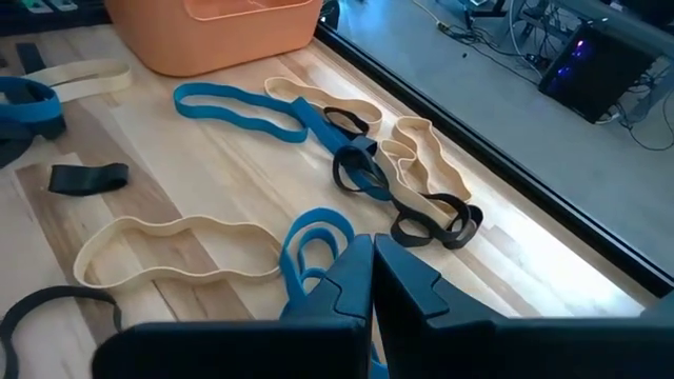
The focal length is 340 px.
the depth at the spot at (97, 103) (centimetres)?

35.6

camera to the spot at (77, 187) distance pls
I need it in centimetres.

27.5

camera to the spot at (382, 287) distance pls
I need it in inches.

3.4

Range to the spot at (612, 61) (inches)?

87.0

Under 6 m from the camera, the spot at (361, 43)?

Yes

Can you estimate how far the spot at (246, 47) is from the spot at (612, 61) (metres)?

2.672

